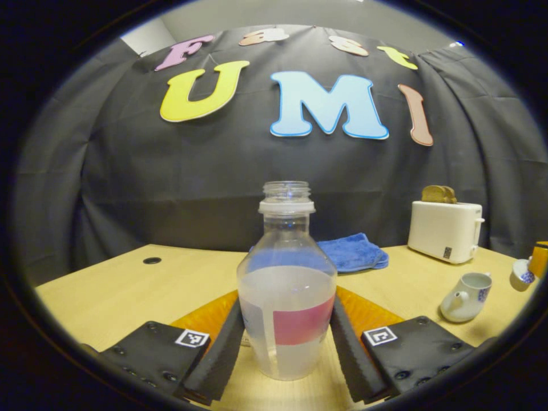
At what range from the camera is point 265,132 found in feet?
1.646

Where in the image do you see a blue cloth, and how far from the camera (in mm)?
(353, 252), 422 mm

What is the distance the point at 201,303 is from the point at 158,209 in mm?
431

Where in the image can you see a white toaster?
(446,230)

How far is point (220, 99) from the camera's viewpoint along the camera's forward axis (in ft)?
1.657

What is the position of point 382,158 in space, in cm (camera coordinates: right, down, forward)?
(34.1, -17.0, 48.5)

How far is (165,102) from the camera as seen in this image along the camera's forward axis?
51.5cm

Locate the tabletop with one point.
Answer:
[116, 291]

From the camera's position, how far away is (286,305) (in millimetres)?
83

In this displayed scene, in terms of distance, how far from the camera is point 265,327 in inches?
3.41

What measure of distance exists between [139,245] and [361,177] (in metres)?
0.860

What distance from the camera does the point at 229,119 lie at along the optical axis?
0.507 metres

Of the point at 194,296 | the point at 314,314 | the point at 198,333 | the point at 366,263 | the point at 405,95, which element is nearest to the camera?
the point at 198,333

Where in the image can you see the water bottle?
[286, 285]

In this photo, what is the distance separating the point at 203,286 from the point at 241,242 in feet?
0.755

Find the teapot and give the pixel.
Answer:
(463, 297)

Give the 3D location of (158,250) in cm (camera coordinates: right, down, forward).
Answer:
(-41.3, 17.9, 53.5)

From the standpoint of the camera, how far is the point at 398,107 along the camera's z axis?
46.7cm

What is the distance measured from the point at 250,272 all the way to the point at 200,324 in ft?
0.165

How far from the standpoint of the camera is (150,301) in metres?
0.240

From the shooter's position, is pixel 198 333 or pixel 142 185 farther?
pixel 142 185

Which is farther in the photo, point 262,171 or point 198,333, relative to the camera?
point 262,171
